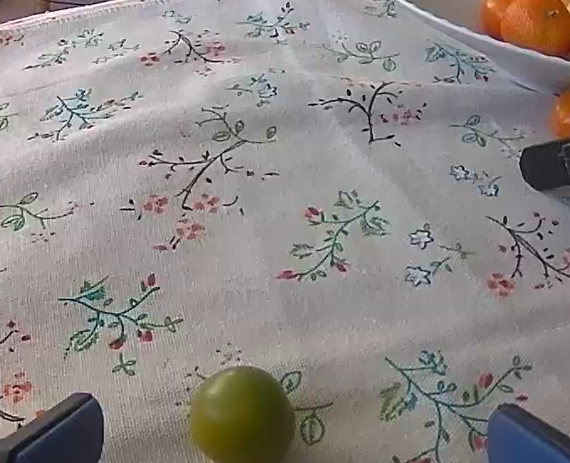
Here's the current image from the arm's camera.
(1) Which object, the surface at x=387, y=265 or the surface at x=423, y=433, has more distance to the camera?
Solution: surface at x=387, y=265
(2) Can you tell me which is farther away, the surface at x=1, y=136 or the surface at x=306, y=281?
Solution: surface at x=1, y=136
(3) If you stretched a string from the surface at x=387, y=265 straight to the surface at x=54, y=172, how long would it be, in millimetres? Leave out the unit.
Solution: 145
